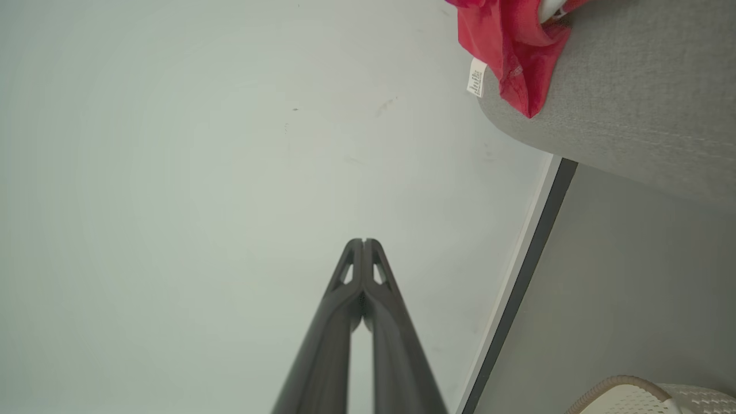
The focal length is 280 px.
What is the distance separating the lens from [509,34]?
19.0 centimetres

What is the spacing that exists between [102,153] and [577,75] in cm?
76.5

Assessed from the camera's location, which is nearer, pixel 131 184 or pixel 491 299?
pixel 131 184

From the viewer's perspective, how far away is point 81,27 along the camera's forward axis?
44.6 cm

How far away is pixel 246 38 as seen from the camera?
0.472m

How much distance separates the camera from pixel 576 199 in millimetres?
596

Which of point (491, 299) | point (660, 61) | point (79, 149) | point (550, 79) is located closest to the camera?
point (660, 61)

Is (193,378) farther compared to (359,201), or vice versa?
(193,378)

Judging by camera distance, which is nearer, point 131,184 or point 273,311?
point 131,184

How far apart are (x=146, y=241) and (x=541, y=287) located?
3.111 feet

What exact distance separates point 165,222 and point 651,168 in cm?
76.9

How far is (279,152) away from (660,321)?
725 millimetres

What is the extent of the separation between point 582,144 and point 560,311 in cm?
53.6

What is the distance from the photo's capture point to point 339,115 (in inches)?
20.97

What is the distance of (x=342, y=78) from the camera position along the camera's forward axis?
50.6 centimetres

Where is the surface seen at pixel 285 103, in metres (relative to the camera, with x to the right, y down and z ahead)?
(-0.147, -0.239, 0.520)

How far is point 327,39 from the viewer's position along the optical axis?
1.569 ft

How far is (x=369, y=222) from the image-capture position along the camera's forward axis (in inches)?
24.80

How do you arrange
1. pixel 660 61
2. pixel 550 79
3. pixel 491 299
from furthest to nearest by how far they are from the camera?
1. pixel 491 299
2. pixel 550 79
3. pixel 660 61

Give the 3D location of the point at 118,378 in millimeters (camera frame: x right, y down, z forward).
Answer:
(-734, 444, 803)

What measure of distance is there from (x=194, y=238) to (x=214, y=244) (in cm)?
4.6

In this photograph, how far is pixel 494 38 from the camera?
0.206 m

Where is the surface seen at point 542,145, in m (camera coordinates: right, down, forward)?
(0.200, -0.096, 0.303)
